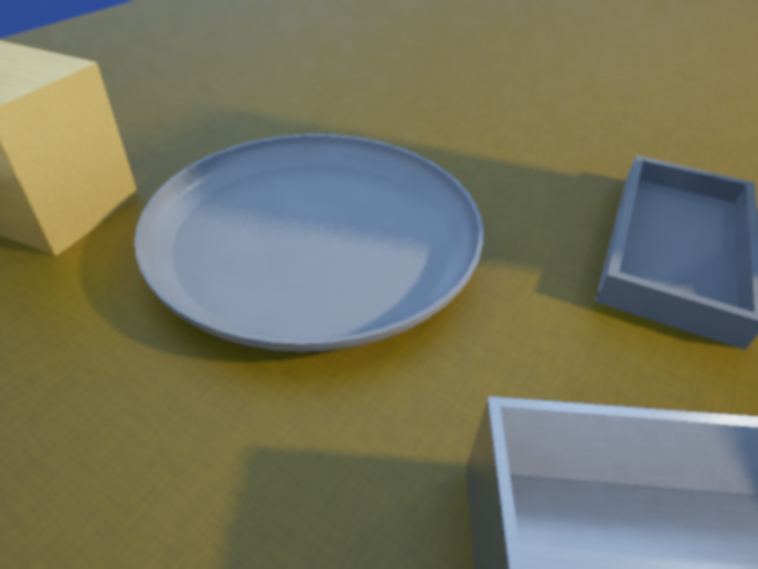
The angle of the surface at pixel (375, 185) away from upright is 90 degrees.
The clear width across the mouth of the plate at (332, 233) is 16 cm.
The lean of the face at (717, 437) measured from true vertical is 0 degrees.
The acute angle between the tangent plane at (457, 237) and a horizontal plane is 25 degrees.
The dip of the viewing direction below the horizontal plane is 43 degrees.
